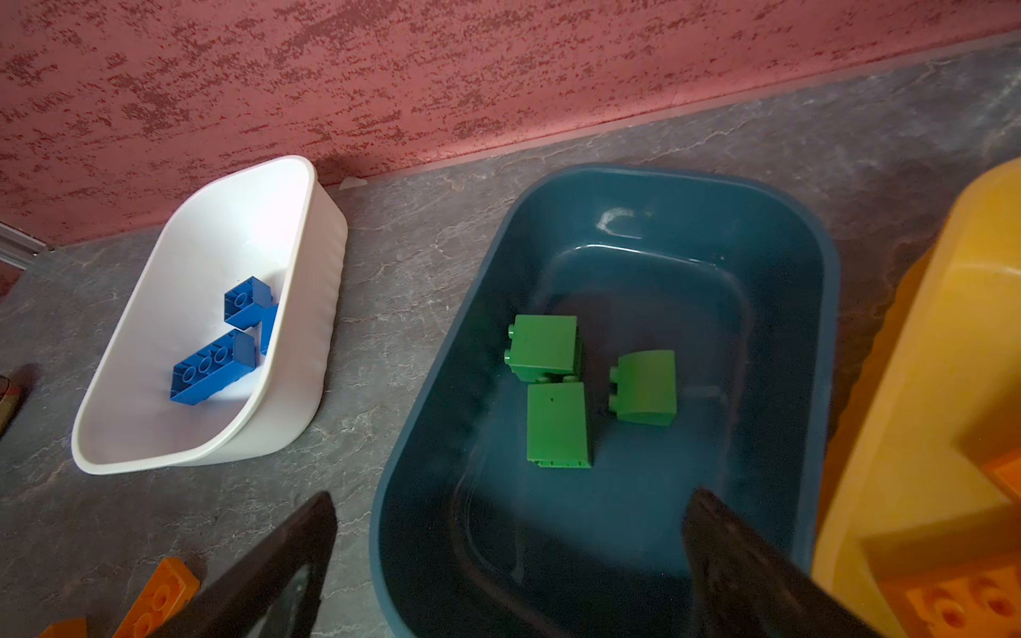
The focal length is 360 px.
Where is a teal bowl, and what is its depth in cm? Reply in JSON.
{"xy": [818, 249], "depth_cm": 16.2}
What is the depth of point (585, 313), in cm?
24.6
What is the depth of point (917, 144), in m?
0.237
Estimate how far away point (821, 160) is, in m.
0.251
